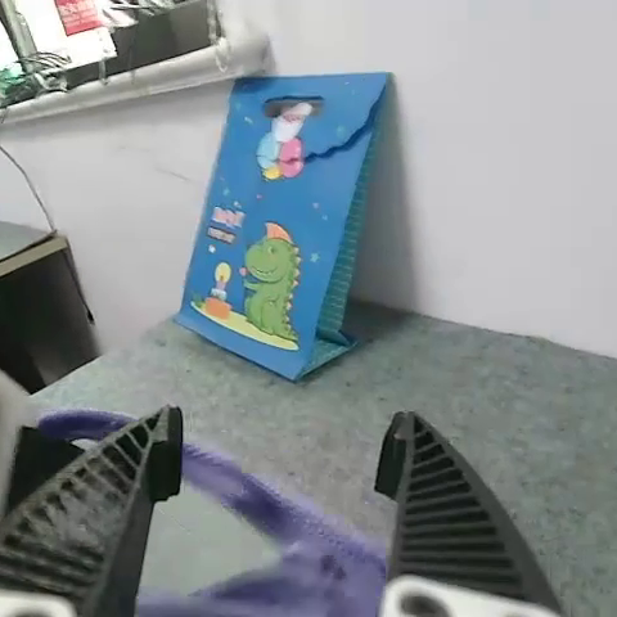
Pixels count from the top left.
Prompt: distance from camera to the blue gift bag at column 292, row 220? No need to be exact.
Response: 52 cm.

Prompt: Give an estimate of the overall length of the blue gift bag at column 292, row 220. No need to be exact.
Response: 27 cm.

